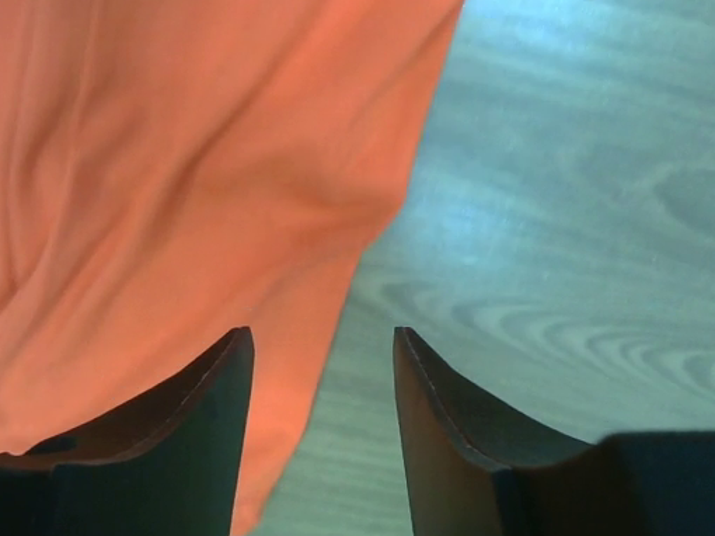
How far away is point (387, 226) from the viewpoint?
0.208 m

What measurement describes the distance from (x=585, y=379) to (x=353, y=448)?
10.8 centimetres

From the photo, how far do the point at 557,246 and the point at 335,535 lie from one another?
0.182 m

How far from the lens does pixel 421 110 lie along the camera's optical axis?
0.189m

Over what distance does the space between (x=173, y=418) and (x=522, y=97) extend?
0.157 m

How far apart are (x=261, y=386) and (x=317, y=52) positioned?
0.136 meters

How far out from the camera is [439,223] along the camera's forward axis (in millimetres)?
208

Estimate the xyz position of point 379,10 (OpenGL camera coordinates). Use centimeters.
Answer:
(0.7, 8.2, -17.4)

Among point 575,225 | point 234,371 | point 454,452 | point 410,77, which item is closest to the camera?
point 454,452

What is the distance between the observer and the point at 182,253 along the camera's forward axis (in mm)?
207

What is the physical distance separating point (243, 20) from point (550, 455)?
16.9 cm

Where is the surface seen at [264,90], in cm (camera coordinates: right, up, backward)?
(-3.1, 5.9, -18.3)

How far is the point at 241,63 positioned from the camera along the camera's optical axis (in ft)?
0.585

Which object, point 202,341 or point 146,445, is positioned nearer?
point 146,445

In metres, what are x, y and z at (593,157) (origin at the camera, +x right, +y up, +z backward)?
(0.085, 0.040, -0.200)

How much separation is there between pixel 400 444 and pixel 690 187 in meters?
0.160

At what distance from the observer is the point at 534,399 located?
247 mm

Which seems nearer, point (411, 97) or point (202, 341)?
point (411, 97)

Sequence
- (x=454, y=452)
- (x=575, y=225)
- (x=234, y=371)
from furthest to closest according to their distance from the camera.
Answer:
(x=575, y=225)
(x=234, y=371)
(x=454, y=452)

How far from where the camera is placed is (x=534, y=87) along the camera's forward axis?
0.618 ft

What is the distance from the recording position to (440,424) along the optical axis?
0.275 ft

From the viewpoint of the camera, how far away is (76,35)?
0.172 meters

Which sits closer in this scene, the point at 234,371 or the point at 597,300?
the point at 234,371
